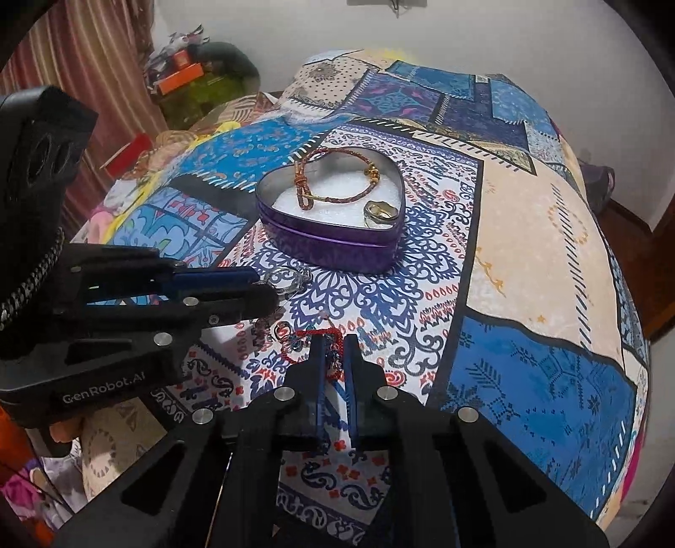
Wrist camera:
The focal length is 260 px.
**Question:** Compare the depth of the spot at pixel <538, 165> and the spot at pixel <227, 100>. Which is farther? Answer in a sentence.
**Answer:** Of the spot at pixel <538, 165> and the spot at pixel <227, 100>, the one with the larger depth is the spot at pixel <227, 100>.

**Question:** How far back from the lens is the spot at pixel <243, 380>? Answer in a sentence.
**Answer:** The camera sees the spot at pixel <243, 380> at a depth of 4.7 inches.

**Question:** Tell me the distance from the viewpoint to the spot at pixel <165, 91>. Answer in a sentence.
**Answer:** The range from the camera to the spot at pixel <165, 91> is 39.8 inches.

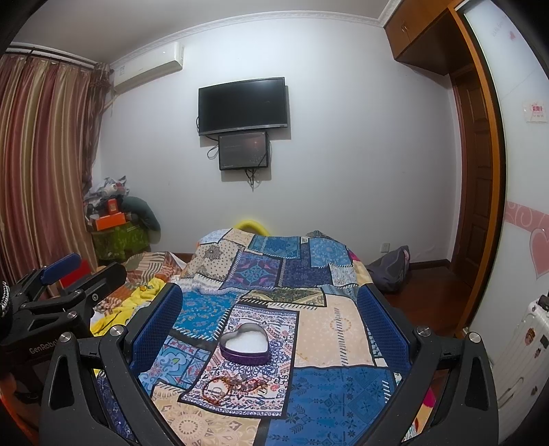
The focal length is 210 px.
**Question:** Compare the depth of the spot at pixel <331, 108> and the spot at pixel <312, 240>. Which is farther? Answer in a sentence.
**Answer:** Of the spot at pixel <331, 108> and the spot at pixel <312, 240>, the one with the larger depth is the spot at pixel <331, 108>.

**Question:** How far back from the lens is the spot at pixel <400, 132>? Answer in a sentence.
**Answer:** The camera sees the spot at pixel <400, 132> at a depth of 56.1 inches.

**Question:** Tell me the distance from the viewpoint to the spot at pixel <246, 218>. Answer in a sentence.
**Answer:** The range from the camera to the spot at pixel <246, 218> is 69.8 inches.

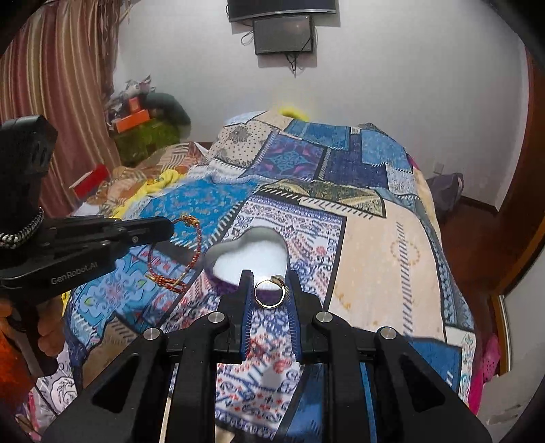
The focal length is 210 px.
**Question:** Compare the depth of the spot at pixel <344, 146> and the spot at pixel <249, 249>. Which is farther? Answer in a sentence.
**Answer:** Of the spot at pixel <344, 146> and the spot at pixel <249, 249>, the one with the larger depth is the spot at pixel <344, 146>.

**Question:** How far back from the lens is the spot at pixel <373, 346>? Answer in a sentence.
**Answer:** The camera sees the spot at pixel <373, 346> at a depth of 2.4 inches.

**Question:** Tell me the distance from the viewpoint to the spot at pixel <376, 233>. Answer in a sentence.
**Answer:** The range from the camera to the spot at pixel <376, 233> is 12.0 inches.

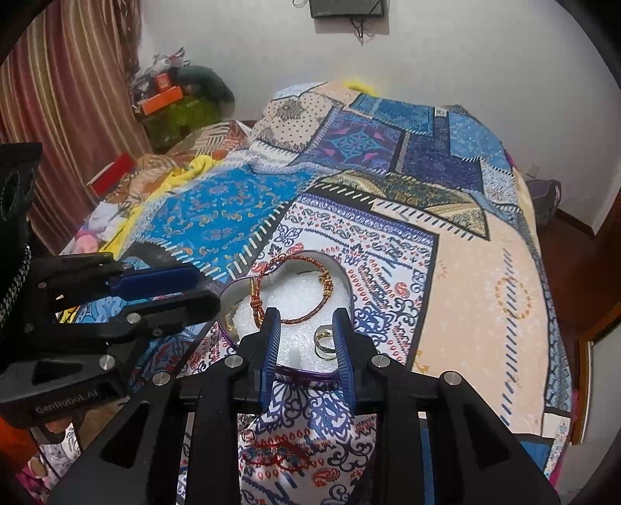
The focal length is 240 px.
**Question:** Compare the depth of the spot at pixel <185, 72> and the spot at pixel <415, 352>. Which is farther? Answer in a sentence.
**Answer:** Of the spot at pixel <185, 72> and the spot at pixel <415, 352>, the one with the larger depth is the spot at pixel <185, 72>.

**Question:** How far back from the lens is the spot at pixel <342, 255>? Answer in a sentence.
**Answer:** The camera sees the spot at pixel <342, 255> at a depth of 9.1 inches.

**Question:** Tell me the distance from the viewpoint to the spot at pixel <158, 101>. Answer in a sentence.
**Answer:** The range from the camera to the spot at pixel <158, 101> is 42.4 inches.

